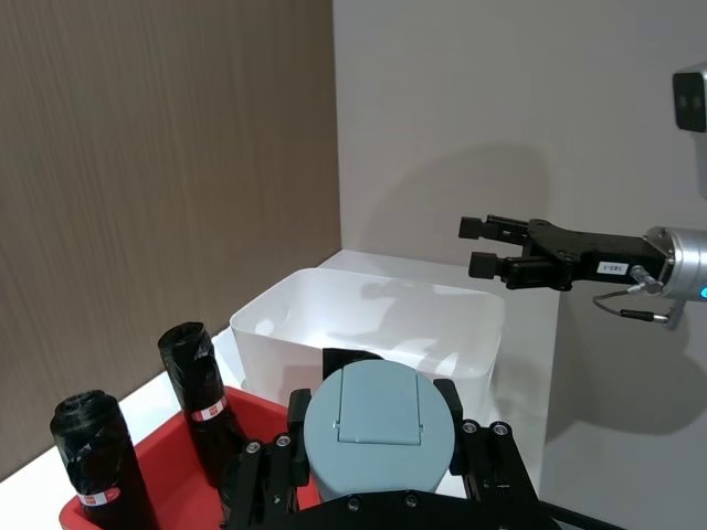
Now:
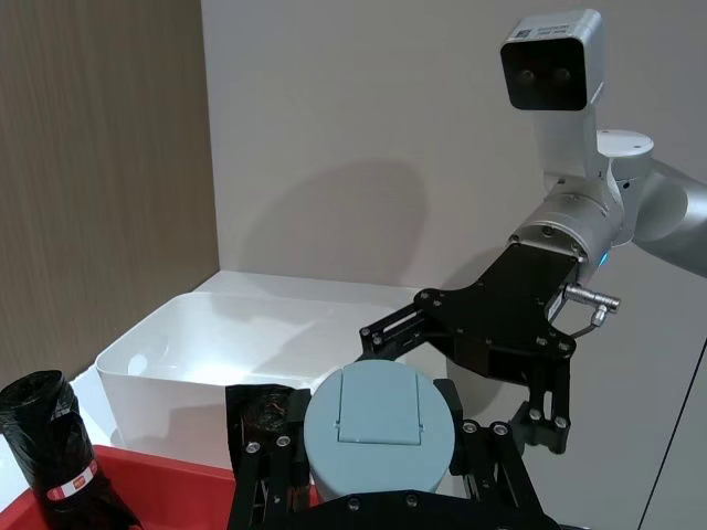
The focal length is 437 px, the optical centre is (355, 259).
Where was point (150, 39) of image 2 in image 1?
[286, 40]
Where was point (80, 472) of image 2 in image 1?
[214, 402]
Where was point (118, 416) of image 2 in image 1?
[245, 366]
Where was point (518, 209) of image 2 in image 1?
[660, 196]
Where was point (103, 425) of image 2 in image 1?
[235, 372]
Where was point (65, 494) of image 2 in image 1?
[204, 417]
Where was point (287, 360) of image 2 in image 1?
[392, 336]
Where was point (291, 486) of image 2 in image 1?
on the gripper
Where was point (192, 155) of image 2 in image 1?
[320, 143]
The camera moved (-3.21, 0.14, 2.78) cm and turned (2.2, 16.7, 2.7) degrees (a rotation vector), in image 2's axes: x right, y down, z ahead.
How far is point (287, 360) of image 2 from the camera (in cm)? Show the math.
Same point in image 1: (392, 336)
Lens distortion: small
Without the rotation = (392, 336) rotated by (-2.2, -16.7, -2.7) degrees = (267, 356)
Parallax in x = 267 - 287 = -20 px
Pixels from centre = 267 - 355 = -88 px
Depth = (focal length · move right - pixels from centre · move ahead) / parallax = (437 · (-3.21) - (-88) · 2.78) / (-20) = (-1402.77 - (-244.64)) / (-20) = -1158.13 / (-20) = 57.9 cm
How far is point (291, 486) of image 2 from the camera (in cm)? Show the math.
Same point in image 1: it moves with the camera, so can't triangulate
Depth by eye ≈ 14.4 cm
